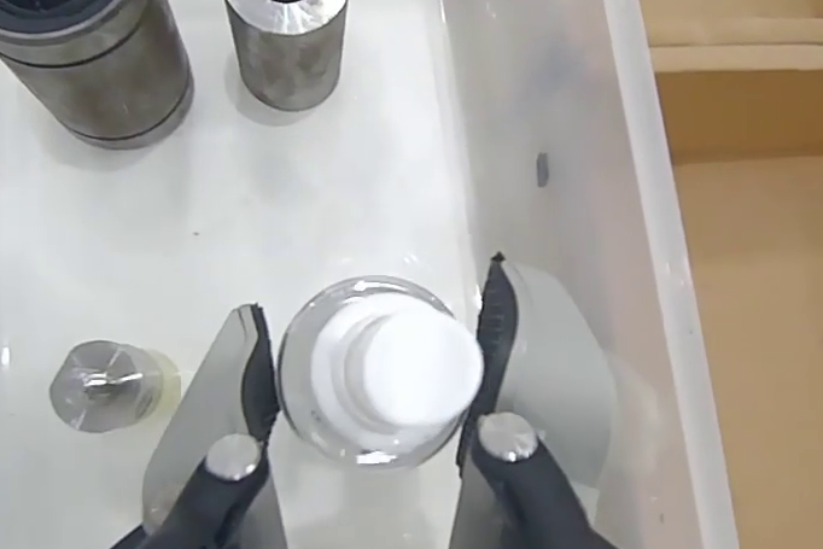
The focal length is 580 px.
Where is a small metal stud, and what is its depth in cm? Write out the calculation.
Position in the image: (105, 387)
Edges: (115, 342), (115, 430)
Size in pixels = 430 - 342 = 88 px
Physical size ≈ 2.5 cm
Depth = focal length · physical size / size in pixels = 580 · 2.5 / 88 = 16.5 cm
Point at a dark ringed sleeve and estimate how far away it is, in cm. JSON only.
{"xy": [59, 22], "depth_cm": 14.0}
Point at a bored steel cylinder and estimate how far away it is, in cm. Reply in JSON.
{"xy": [282, 22], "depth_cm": 16.6}
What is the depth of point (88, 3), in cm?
14.1
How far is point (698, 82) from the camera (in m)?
0.17
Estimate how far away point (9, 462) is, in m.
0.19
